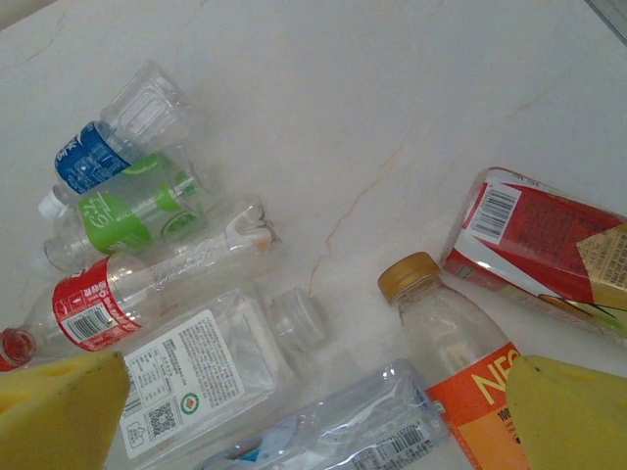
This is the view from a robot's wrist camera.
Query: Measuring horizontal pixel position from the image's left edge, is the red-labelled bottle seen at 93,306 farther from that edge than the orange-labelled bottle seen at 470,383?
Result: No.
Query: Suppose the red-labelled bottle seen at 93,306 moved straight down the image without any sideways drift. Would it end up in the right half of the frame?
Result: No.
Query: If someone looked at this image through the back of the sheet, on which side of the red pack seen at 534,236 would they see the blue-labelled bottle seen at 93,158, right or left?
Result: Right.
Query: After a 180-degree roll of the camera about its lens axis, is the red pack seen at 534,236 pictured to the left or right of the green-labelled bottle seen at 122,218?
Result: Left.
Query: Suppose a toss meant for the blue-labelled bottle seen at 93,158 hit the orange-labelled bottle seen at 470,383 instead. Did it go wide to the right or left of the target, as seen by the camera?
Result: Right.
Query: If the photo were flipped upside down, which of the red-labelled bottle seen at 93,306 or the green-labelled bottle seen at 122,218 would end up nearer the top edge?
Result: The red-labelled bottle.
